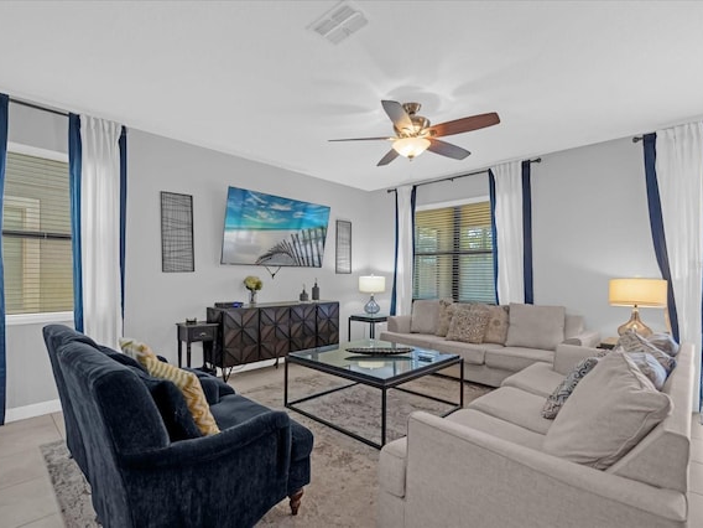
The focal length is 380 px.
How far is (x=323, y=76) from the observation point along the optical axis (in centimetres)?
274

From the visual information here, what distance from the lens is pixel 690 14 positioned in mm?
2126

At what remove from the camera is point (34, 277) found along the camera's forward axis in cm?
332

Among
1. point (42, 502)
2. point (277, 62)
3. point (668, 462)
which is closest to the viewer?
point (668, 462)

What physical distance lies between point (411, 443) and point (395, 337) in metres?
3.20

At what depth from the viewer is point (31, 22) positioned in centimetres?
215

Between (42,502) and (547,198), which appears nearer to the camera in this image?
(42,502)

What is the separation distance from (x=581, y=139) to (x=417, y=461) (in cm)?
398

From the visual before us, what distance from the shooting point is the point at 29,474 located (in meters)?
2.26

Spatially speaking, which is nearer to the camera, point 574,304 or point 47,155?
point 47,155

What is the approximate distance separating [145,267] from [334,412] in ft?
8.13

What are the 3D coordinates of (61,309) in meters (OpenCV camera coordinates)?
(-2.73, 0.42, 3.45)

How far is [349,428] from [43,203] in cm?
338

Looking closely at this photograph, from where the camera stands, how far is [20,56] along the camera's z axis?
2.48 metres

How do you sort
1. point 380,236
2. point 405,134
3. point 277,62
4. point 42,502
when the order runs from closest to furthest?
point 42,502 → point 277,62 → point 405,134 → point 380,236

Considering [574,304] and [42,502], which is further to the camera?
[574,304]

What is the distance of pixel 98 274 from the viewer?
3475 mm

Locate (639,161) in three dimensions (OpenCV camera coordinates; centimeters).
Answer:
(301, -107, 403)

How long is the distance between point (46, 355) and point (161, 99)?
2.49m

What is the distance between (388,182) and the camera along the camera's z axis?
603 centimetres

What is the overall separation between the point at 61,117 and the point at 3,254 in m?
1.33

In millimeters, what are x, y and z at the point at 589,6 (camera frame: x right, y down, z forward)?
(1277, -1379, 2059)

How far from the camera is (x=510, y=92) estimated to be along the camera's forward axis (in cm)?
301
